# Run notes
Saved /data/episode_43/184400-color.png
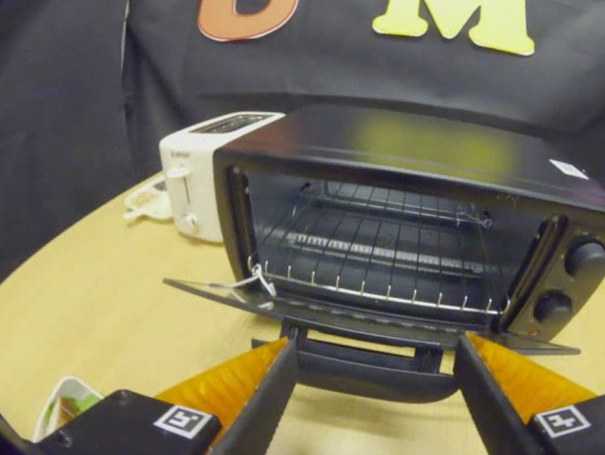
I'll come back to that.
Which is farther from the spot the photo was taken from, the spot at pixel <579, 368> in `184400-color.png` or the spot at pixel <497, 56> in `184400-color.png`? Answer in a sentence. The spot at pixel <497, 56> in `184400-color.png` is further.
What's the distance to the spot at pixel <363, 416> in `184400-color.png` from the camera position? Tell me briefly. Roughly 8.5 inches.
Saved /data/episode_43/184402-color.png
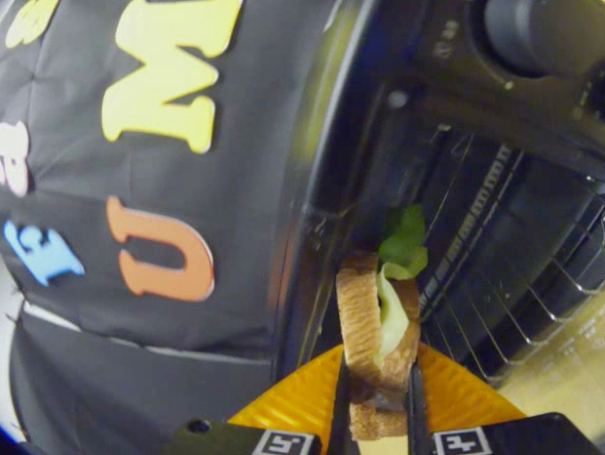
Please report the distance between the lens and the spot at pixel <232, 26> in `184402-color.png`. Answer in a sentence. Its depth is about 18.2 inches.
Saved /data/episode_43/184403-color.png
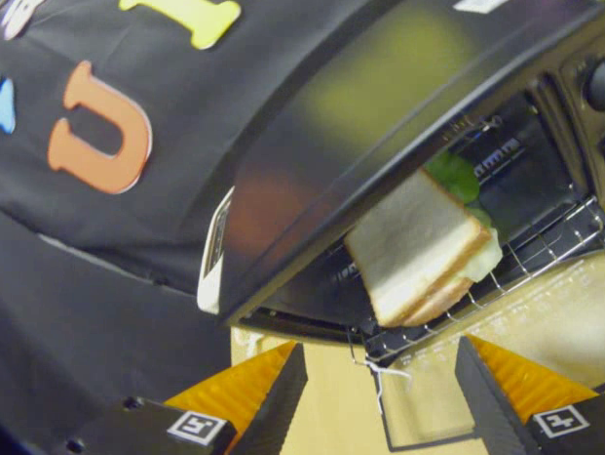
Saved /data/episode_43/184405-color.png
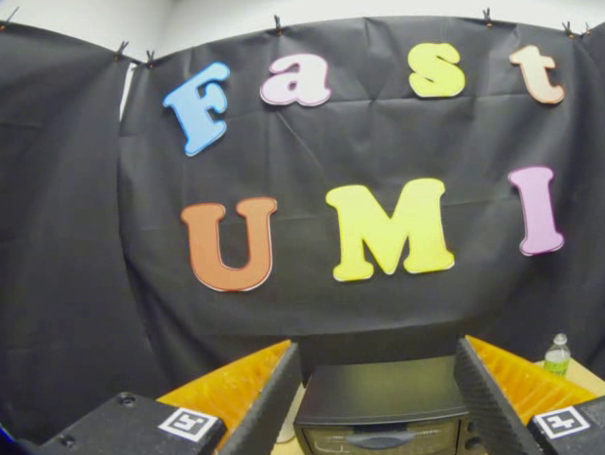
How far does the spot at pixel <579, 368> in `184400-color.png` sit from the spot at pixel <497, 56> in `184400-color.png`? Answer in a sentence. The distance is about 26.3 inches.
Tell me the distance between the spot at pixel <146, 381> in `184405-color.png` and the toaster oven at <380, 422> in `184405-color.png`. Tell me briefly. About 32.0 inches apart.
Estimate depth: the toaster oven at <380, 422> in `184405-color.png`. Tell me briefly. 15.9 inches or so.
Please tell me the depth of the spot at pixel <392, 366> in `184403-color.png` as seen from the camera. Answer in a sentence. The spot at pixel <392, 366> in `184403-color.png` sits about 12.3 inches away.
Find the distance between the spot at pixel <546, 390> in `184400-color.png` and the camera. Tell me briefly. Approximately 2.7 inches.
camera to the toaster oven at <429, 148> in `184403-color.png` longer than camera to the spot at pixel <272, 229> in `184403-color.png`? no
